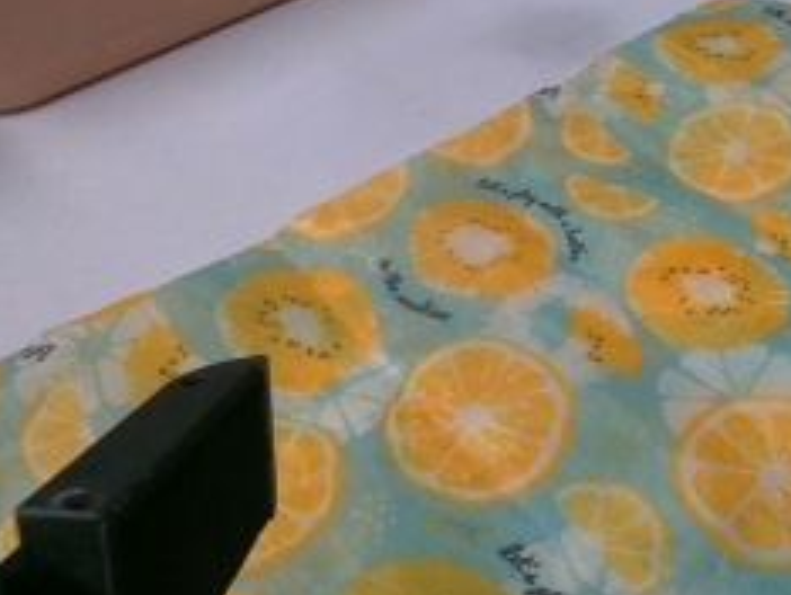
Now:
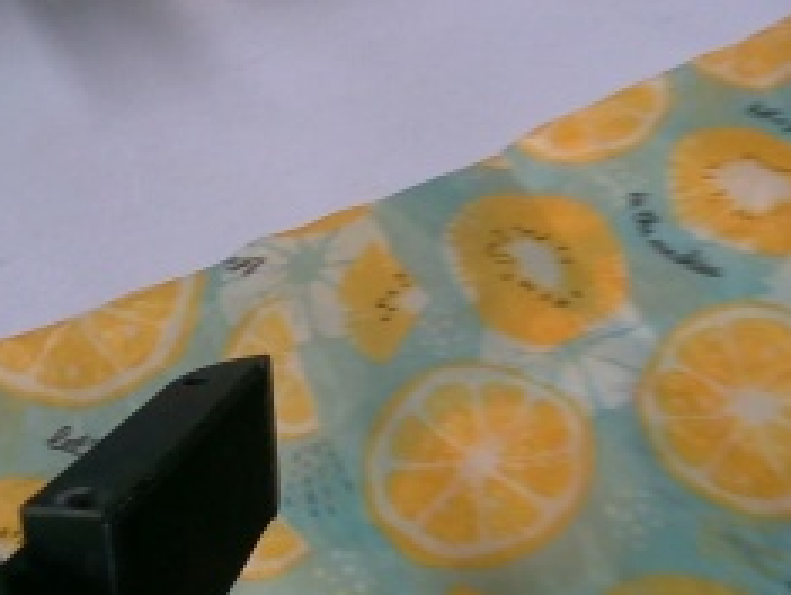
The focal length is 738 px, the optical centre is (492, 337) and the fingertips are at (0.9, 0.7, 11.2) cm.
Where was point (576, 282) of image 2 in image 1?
[336, 337]
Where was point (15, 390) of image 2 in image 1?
out of view
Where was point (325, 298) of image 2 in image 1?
[112, 373]
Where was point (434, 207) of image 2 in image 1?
[210, 287]
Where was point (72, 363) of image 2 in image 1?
out of view
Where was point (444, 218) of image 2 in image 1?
[219, 295]
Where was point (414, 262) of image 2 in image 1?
[192, 334]
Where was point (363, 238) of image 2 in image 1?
[145, 319]
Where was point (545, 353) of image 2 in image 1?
[308, 397]
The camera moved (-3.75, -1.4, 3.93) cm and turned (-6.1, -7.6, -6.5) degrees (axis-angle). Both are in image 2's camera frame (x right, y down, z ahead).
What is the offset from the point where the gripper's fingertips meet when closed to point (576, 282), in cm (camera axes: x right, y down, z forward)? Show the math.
Match in image 1: (336, 337)
Lens distortion: small
Corrected for the turn = (336, 337) rotated by (6.1, 7.6, 6.5) degrees = (441, 247)
Shift in x = 441 - 576 = -135 px
Pixels from centre = 441 - 492 = -51 px
Depth = (focal length * move right - pixels from centre * move ahead) / shift = (738 * (-3.75) - (-51) * 3.93) / (-135) = (-2767.5 - (-200.43)) / (-135) = -2567.07 / (-135) = 19.0 cm
Right of the camera = (x - centre x) * depth / focal length = (576 - 492) * 19.0 / 738 = 2.2 cm
Down from the camera = (y - centre y) * depth / focal length = (282 - 337) * 19.0 / 738 = -1.4 cm
Offset = (right, down, depth) - fingertips = (2.2, -1.4, 19.0) - (0.9, 0.7, 11.2) = (1.3, -2.1, 7.8) cm
Between the fingers? no
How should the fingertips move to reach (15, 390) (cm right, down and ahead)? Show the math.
Match in image 1: out of view, so can't triangulate
Depth by eye ≈ 17.5 cm
Right of the camera = (x - centre x) * depth / focal length = (15 - 492) * 17.5 / 738 = -11.3 cm
Down from the camera = (y - centre y) * depth / focal length = (390 - 337) * 17.5 / 738 = 1.3 cm
Offset = (right, down, depth) - fingertips = (-11.3, 1.3, 17.5) - (0.9, 0.7, 11.2) = (-12.2, 0.6, 6.3) cm
Between the fingers? no
